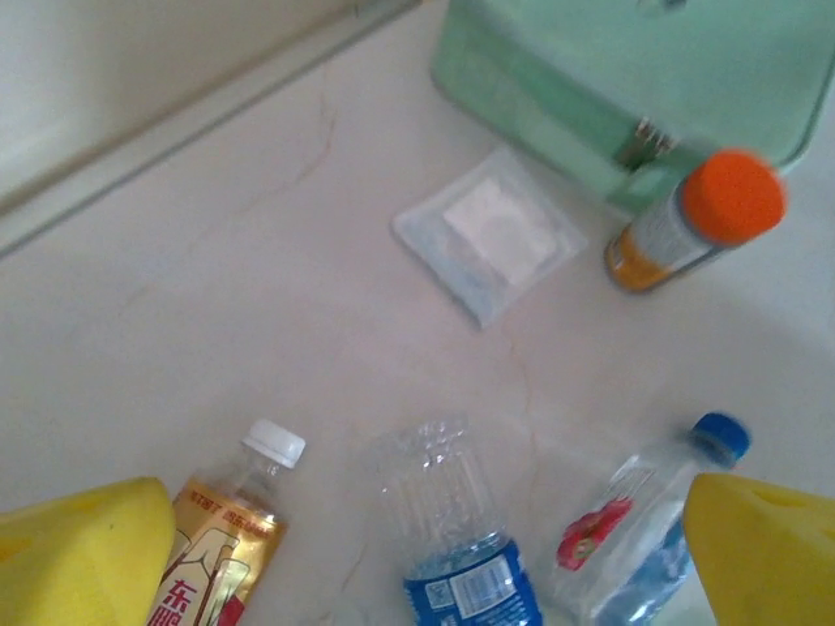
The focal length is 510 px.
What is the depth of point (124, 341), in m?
0.311
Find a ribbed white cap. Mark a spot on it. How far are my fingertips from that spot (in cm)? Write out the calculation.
Where the fingertips would meet: at (426, 503), depth ≈ 9.4 cm
Ribbed white cap: at (268, 437), depth ≈ 27.7 cm
Ahead = object depth − fingertip depth = 27.7 − 9.4 = 18.3 cm
Right of the fingertips ≈ -8.3 cm
Down from the fingertips ≈ 3.3 cm
Distance = √(ahead² + right² + down²) = √(18.3² + (-8.3)² + 3.3²) = 20.4 cm
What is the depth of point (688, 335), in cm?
37.2
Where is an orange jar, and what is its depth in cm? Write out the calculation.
Position in the image: (732, 201)
Edges: (607, 267), (775, 173)
Apparent size = √((775 − 607)² + (267 − 173)²) = 193 px
True size ≈ 11.5 cm
Distance = focal length × true size / apparent size = 510 × 11.5 / 193 = 30.4 cm
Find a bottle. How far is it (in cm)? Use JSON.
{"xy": [227, 511], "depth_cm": 24.3}
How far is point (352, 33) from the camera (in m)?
0.410
